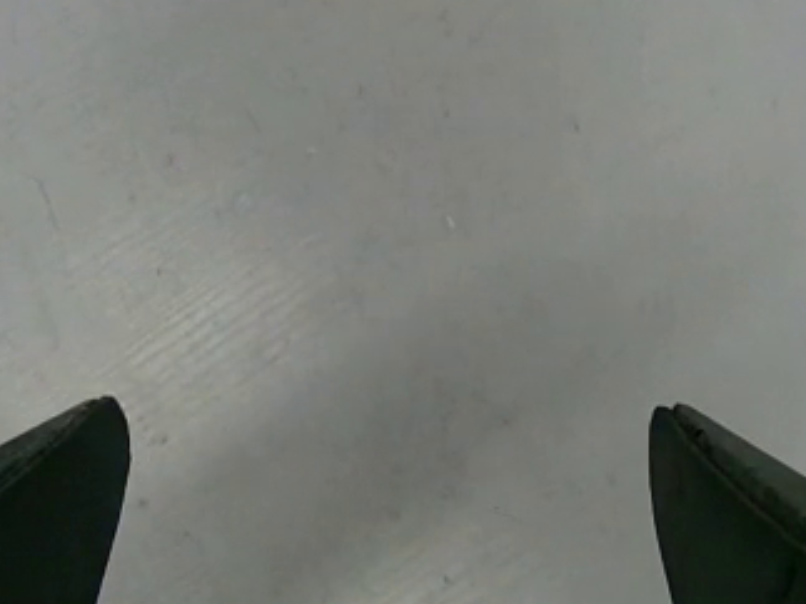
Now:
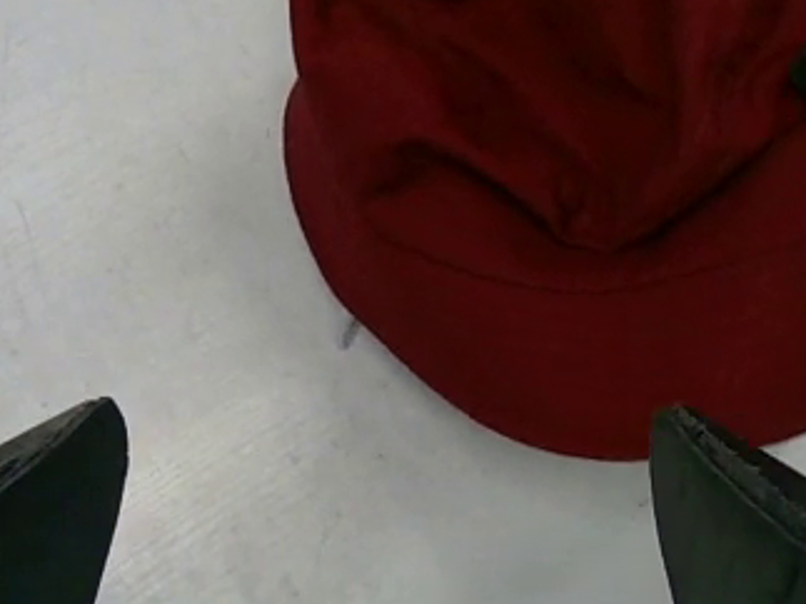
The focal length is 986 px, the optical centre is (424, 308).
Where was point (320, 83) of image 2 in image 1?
moved
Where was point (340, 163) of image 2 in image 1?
moved
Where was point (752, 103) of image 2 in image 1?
moved
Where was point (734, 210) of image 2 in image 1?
moved
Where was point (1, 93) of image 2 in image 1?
[10, 29]
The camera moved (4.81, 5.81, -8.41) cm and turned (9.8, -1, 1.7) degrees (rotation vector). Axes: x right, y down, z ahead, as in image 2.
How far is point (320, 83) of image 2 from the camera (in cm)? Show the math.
In image 1: it moved, so can't triangulate
Depth by eye ≈ 31.4 cm
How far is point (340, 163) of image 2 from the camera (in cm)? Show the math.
In image 1: it moved, so can't triangulate
Depth by eye ≈ 32.1 cm
